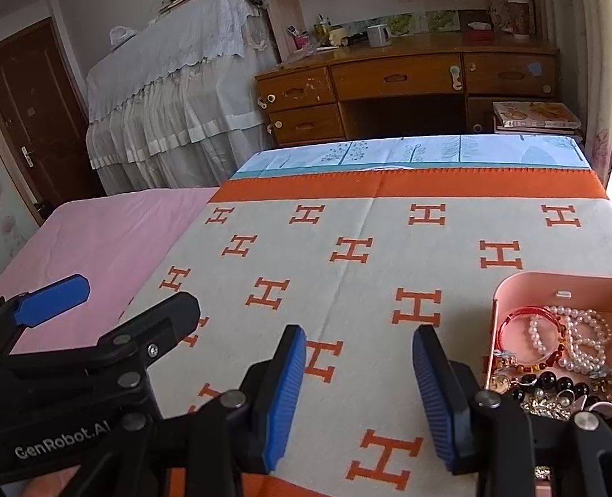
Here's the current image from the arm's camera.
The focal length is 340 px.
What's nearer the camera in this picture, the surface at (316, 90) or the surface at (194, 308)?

surface at (194, 308)

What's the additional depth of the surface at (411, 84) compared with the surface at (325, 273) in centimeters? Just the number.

68.6

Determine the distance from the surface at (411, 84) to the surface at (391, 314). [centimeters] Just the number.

104.2

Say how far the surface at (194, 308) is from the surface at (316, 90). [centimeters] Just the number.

129.0

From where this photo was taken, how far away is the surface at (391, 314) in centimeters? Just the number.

31.9

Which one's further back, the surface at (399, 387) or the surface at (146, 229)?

surface at (146, 229)

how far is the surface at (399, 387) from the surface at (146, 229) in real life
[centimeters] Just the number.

90.6

